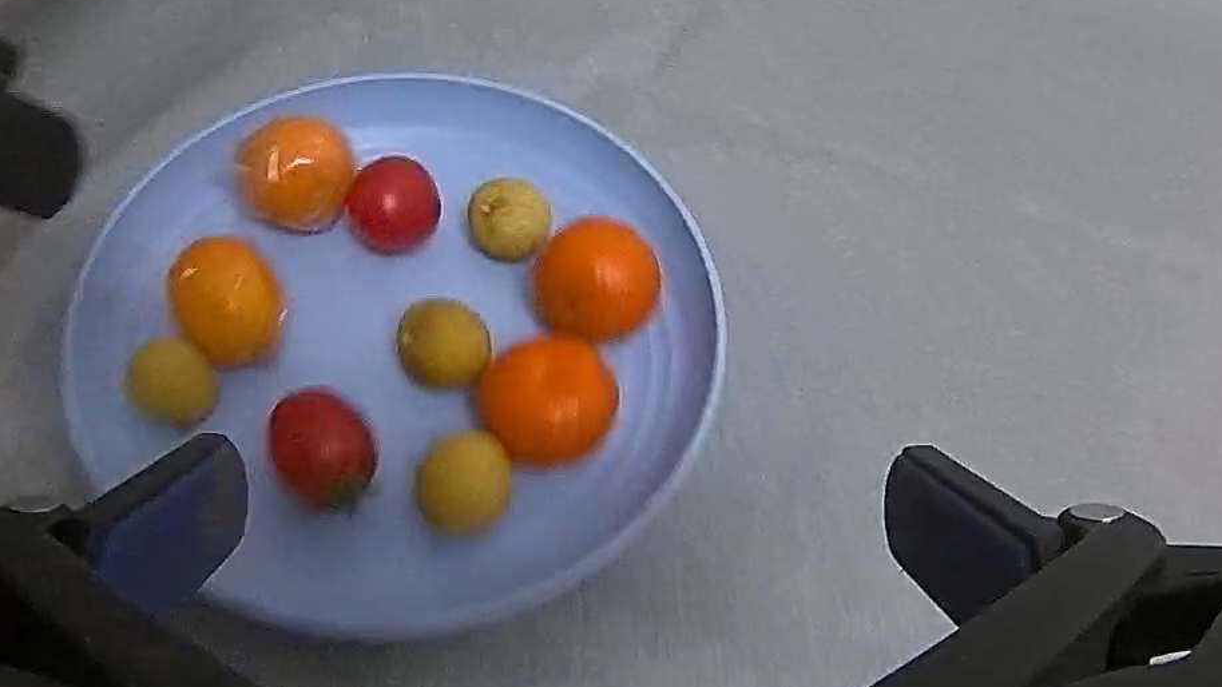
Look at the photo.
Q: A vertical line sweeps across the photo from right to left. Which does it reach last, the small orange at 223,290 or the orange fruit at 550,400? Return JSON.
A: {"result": "the small orange"}
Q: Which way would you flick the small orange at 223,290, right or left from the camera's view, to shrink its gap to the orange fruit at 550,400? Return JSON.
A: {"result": "right"}
